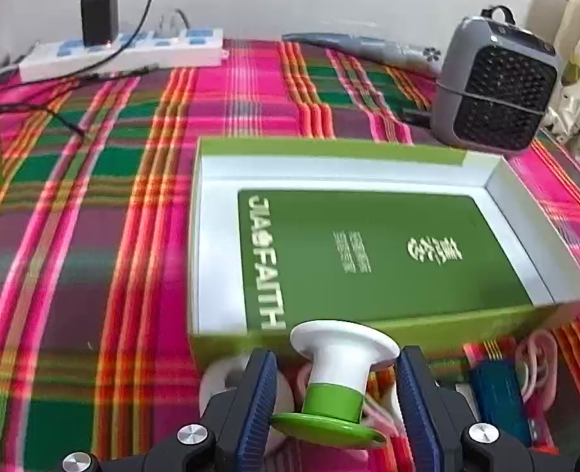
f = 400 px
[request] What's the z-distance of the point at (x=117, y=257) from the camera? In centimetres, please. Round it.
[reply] 22 cm
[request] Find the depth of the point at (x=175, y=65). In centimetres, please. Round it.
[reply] 41 cm
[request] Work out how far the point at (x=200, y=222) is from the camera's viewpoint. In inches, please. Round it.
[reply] 9 in
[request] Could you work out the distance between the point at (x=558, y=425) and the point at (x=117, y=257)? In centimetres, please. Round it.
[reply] 27 cm
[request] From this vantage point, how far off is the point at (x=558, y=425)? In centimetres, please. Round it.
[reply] 17 cm
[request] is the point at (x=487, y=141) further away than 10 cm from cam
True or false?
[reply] True
